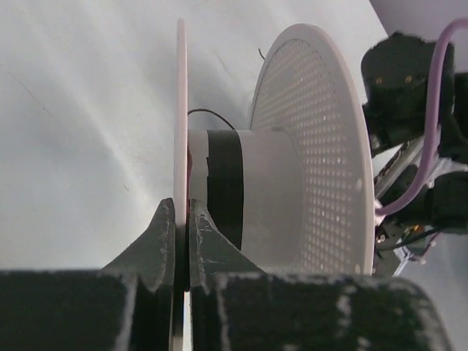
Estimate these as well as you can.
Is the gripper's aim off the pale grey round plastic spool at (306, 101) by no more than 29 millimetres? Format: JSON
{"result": false}
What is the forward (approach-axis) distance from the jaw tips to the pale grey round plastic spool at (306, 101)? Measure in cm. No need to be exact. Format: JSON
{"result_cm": 5}
